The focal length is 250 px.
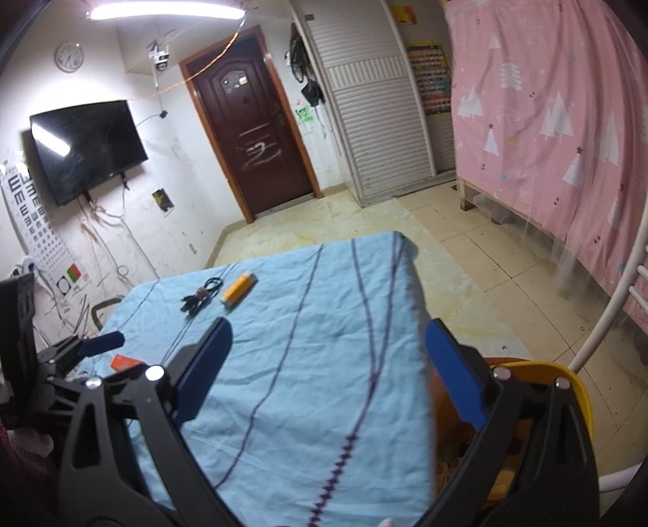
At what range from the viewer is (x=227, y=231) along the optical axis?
2.70 m

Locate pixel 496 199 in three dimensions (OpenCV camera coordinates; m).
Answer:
(0.971, -0.321, 1.175)

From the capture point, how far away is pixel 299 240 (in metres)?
2.03

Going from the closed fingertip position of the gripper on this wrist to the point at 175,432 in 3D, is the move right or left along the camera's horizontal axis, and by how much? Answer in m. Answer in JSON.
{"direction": "left", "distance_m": 0.041}

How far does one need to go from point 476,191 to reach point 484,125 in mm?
552

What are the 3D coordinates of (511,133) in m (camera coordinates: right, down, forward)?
(0.931, -0.619, 0.900)

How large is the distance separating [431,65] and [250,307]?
7.663 feet

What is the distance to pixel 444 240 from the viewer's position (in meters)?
1.44

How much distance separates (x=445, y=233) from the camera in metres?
1.50

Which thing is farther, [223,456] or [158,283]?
[158,283]

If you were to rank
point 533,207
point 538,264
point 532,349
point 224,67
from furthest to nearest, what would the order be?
point 224,67
point 538,264
point 533,207
point 532,349

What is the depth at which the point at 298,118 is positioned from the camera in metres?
2.21

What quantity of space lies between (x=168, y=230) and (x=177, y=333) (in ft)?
5.68

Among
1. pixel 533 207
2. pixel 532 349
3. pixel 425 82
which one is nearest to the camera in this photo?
pixel 532 349

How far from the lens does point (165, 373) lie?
0.208 feet

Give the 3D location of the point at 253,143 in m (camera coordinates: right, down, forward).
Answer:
(-0.783, -1.174, 2.359)

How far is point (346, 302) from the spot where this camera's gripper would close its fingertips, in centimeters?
11.2

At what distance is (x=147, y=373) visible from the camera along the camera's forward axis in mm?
61

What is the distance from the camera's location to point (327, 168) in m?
2.53

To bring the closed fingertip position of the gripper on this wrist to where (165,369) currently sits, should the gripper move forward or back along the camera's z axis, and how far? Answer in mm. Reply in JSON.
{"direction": "back", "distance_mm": 64}

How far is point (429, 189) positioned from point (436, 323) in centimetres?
222.3

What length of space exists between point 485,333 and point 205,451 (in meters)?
1.07

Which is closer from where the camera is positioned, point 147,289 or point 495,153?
point 147,289

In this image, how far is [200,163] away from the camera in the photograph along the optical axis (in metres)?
2.28

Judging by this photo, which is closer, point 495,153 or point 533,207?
point 533,207

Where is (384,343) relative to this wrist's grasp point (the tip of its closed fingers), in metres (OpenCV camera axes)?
(0.043, 0.034, 0.058)

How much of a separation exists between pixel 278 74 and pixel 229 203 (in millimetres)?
1482
